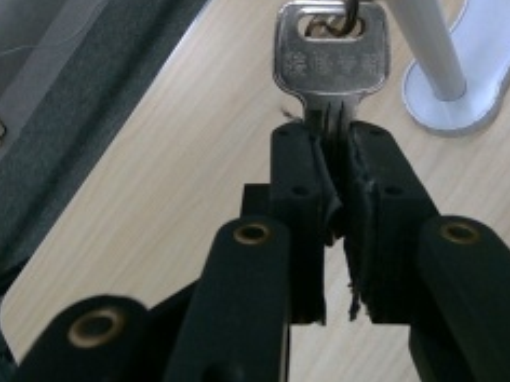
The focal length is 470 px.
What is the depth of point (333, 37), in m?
0.111
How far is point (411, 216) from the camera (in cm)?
7.7
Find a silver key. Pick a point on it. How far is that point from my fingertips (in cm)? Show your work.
Where the fingertips would meet: pixel (332, 152), depth ≈ 11.2 cm
Silver key: pixel (329, 67), depth ≈ 11.1 cm
Ahead = object depth − fingertip depth = 11.1 − 11.2 = -0.1 cm
Right of the fingertips ≈ -0.1 cm
Down from the fingertips ≈ -2.0 cm
Distance = √(ahead² + right² + down²) = √((-0.1)² + (-0.1)² + (-2.0)²) = 2.0 cm
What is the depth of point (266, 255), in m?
0.067
